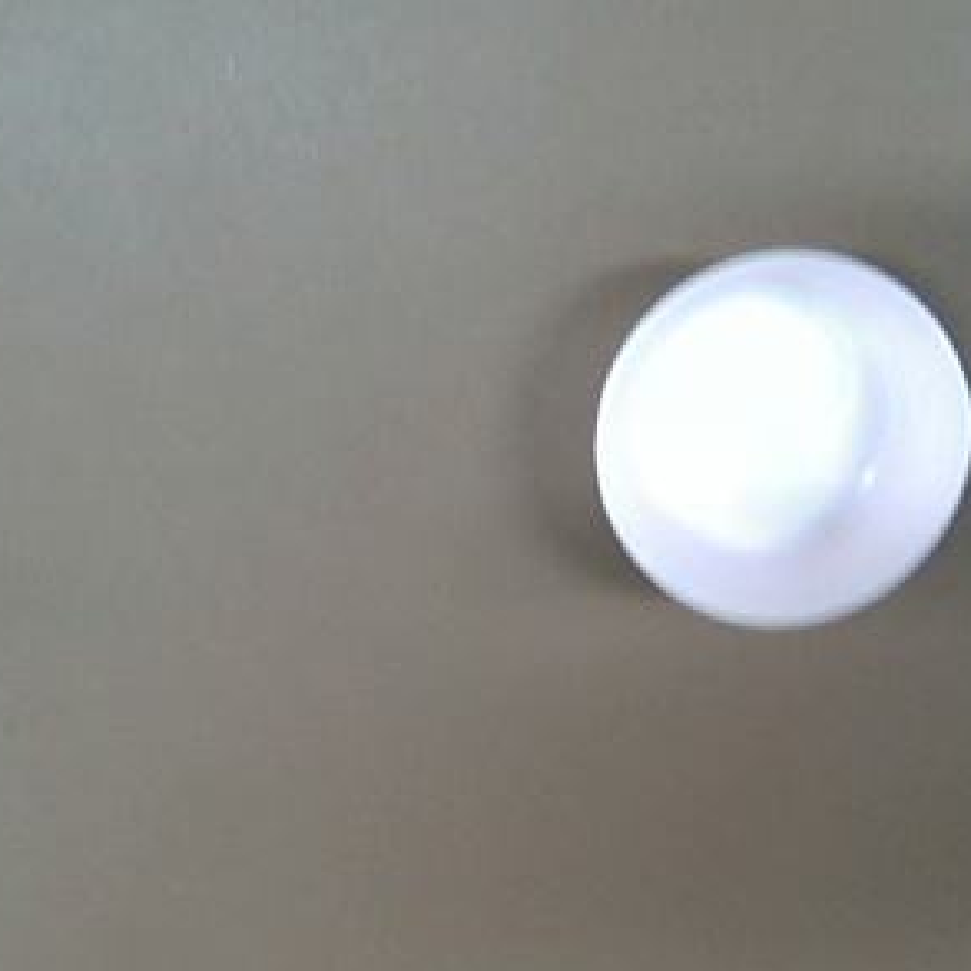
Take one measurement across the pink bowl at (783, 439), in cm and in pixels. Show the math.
True span ≈ 12.2 cm
Edges: (785, 250), (785, 628)
Span in the image = 628 − 250 = 378 px
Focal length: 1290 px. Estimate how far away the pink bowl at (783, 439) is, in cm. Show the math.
Depth = focal length × true span / span in the image = 1290 × 12.2 / 378 = 41.6 cm
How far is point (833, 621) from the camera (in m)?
0.468
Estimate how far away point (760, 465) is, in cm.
44.0
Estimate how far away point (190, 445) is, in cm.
45.0
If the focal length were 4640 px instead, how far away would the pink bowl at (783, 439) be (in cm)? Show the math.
Depth = focal length × true span / span in the image = 4640 × 12.2 / 378 = 149.8 cm
